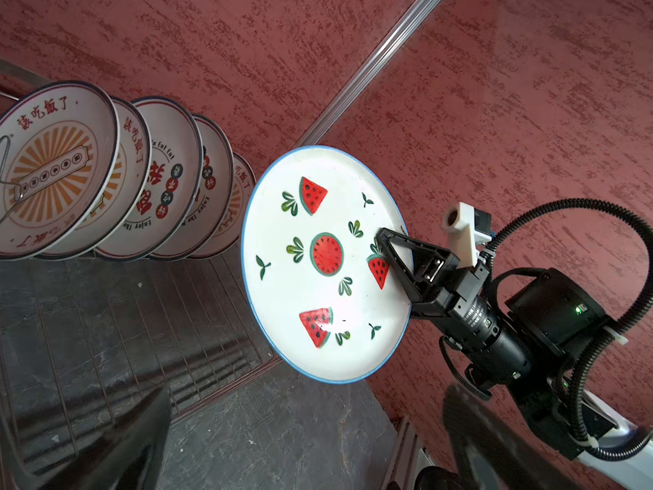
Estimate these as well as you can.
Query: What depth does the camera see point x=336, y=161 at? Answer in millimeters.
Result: ~278 millimeters
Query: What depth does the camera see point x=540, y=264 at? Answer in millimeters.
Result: ~623 millimeters
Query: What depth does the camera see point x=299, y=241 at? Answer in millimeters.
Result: ~245 millimeters
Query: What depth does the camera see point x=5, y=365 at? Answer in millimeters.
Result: ~217 millimeters
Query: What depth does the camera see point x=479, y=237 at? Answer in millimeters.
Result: ~341 millimeters
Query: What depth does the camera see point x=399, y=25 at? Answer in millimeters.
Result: ~734 millimeters
